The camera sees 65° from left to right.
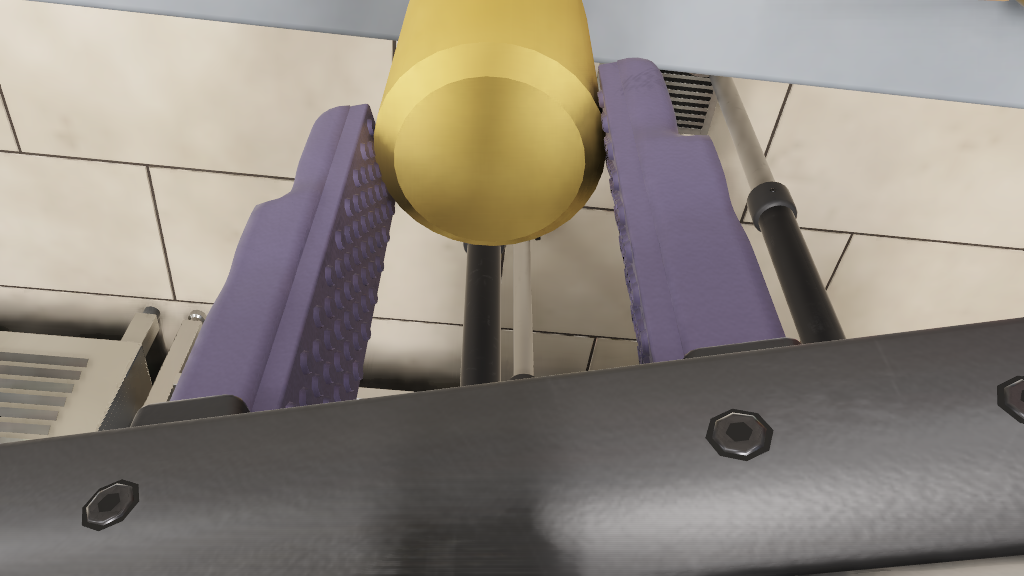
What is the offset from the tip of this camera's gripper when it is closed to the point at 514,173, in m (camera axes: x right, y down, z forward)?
(0.004, 0.009, -0.009)

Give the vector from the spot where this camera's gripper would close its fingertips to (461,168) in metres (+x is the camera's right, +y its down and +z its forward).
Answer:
(-0.005, 0.008, -0.010)

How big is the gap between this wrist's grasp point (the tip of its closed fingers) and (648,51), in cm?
19.9

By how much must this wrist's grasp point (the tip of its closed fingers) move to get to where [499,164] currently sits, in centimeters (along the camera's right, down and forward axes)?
(0.2, 0.8, -1.1)

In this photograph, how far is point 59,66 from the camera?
50.06 inches

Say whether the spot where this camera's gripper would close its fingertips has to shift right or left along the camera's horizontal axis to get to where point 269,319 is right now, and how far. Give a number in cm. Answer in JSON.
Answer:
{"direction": "left", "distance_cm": 2.7}

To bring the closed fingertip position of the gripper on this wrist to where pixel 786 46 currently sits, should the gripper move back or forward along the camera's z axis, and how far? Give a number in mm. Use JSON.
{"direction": "forward", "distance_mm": 176}

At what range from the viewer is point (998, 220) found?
1454mm

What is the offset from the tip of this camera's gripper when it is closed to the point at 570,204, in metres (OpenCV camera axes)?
(0.014, 0.014, -0.005)

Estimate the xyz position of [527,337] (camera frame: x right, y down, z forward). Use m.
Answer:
(0.023, 0.072, 1.178)

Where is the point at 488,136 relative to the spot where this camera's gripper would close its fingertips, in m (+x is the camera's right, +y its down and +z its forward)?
(0.000, 0.004, -0.014)

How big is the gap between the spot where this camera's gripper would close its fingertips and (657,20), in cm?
19.6

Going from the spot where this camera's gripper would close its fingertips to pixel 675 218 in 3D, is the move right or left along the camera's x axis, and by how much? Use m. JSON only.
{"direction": "right", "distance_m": 0.024}

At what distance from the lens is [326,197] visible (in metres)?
0.123

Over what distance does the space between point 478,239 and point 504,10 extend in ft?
0.133

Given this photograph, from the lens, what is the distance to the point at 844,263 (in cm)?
151.9

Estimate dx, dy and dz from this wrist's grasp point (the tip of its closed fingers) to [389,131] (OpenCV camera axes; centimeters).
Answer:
(-1.7, 0.3, -1.3)

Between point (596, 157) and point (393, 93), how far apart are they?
0.036 metres

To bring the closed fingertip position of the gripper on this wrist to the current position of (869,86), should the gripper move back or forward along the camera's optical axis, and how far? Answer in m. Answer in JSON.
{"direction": "forward", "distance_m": 0.187}

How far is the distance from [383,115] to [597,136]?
0.120ft
